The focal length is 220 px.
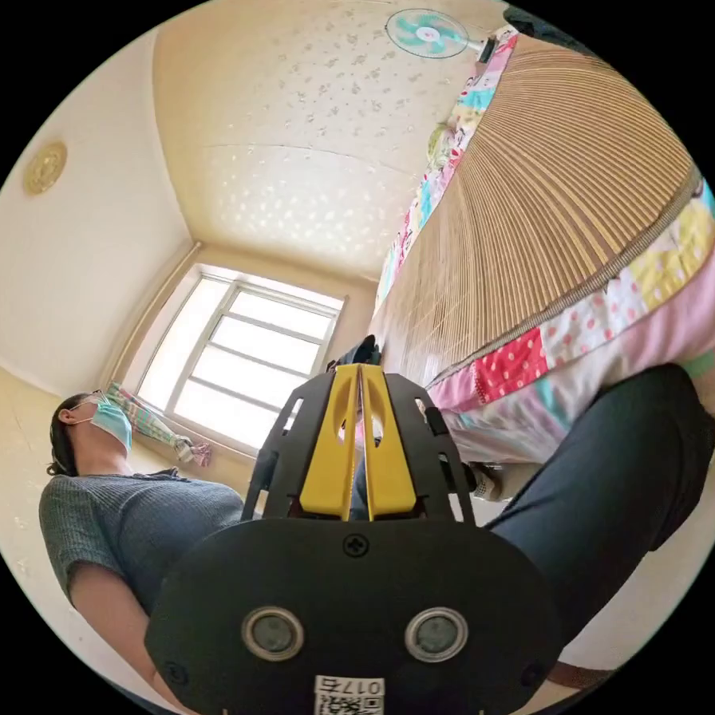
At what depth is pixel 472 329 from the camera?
32.7 cm

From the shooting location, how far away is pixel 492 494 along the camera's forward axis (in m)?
0.75

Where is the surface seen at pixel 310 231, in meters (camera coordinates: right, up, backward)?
(-0.460, 1.243, -1.990)

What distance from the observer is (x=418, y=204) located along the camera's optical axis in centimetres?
121.8

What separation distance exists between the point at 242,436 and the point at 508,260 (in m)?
2.29

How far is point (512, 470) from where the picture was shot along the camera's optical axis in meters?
0.73

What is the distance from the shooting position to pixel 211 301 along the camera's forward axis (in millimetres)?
2423

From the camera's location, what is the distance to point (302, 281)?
242.0 centimetres

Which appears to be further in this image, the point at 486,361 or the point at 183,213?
the point at 183,213

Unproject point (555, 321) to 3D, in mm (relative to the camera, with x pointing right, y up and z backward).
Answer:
(196, 40, -170)

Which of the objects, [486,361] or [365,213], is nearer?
[486,361]

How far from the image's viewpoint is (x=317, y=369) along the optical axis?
7.173 ft

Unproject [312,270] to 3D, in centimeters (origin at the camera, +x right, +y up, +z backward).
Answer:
(-52.0, 101.7, -247.6)

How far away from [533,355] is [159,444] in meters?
2.58

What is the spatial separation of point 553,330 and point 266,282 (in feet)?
8.96

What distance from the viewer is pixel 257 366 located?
7.218 ft

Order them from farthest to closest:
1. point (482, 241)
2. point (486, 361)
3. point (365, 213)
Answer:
point (365, 213), point (482, 241), point (486, 361)

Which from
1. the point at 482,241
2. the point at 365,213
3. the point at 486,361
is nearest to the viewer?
the point at 486,361

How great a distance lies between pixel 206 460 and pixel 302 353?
1404 millimetres

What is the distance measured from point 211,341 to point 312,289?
4.230ft

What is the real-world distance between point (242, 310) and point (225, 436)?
1.46 m

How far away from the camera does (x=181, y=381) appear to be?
6.531ft
